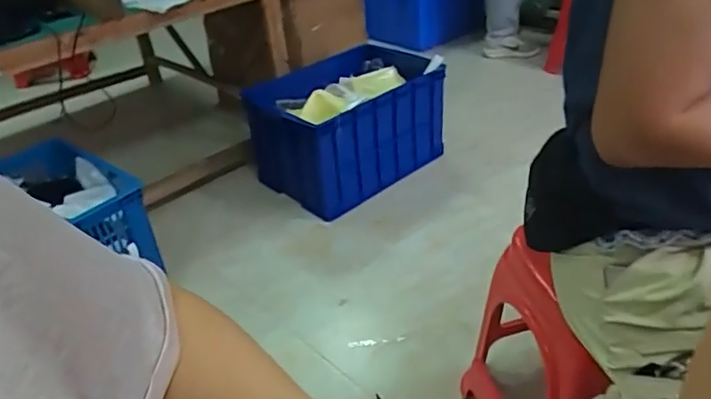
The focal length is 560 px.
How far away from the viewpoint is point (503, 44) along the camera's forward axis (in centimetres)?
262.7

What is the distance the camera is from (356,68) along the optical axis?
1.943 metres

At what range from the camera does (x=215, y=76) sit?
2262 mm

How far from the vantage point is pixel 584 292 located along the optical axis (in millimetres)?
720

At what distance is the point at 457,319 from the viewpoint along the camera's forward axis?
1462 mm

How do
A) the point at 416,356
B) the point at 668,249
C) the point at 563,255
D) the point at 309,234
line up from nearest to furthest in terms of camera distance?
the point at 668,249, the point at 563,255, the point at 416,356, the point at 309,234

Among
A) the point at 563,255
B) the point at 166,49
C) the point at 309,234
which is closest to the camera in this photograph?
the point at 563,255

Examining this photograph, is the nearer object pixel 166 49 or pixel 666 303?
pixel 666 303

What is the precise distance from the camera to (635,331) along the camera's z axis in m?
0.673

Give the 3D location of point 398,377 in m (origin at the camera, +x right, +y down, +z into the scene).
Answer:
(0.106, 0.435, 1.373)

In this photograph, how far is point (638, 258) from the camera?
648mm

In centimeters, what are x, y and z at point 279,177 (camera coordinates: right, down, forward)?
(-24.6, -7.0, 180.8)

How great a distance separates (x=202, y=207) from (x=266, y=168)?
29.0 cm

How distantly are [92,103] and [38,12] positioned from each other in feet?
3.992

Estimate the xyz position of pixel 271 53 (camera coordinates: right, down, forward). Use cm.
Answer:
(-27.9, -48.3, 185.7)

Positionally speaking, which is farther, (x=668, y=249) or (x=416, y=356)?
(x=416, y=356)

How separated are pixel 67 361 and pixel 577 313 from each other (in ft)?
2.126

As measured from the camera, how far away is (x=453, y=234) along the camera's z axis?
1.719 m

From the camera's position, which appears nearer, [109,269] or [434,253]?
[109,269]

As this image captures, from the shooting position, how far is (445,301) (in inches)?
61.11

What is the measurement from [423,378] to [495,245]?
51.8cm

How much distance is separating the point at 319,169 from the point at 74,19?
73.6 centimetres

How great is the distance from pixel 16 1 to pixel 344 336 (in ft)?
4.064
